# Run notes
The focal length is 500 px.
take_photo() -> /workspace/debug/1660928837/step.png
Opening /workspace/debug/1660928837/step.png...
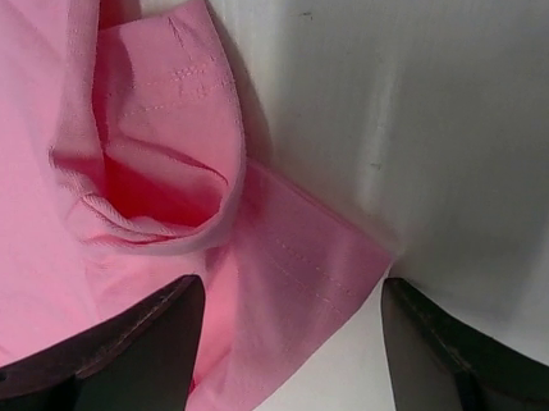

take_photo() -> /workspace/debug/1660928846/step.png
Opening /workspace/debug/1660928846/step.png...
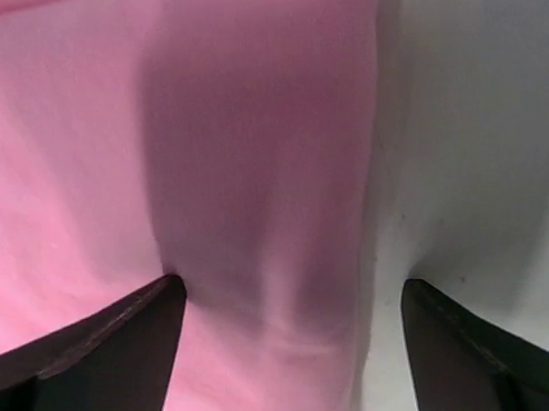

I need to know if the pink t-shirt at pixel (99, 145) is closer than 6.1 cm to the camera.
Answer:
no
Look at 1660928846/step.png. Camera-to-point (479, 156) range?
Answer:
Approximately 11.3 cm.
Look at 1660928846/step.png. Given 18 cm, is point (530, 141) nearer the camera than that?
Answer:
yes
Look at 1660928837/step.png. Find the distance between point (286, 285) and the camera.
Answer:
Approximately 15.4 cm.
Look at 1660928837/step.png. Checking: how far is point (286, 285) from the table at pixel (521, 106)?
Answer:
It comes to 8.4 cm.
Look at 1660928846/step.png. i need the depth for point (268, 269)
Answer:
About 13.6 cm.
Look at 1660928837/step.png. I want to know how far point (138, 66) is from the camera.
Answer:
I'd say 13.6 cm.
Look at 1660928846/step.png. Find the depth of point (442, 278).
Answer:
I'd say 13.7 cm.
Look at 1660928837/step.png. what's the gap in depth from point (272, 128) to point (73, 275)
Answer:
8.2 cm, approximately.
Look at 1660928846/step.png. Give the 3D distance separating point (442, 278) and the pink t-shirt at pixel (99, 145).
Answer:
I'd say 9.8 cm.
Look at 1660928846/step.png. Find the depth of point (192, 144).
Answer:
Maybe 12.2 cm.
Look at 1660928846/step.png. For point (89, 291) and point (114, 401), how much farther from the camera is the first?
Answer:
Approximately 7.0 cm.
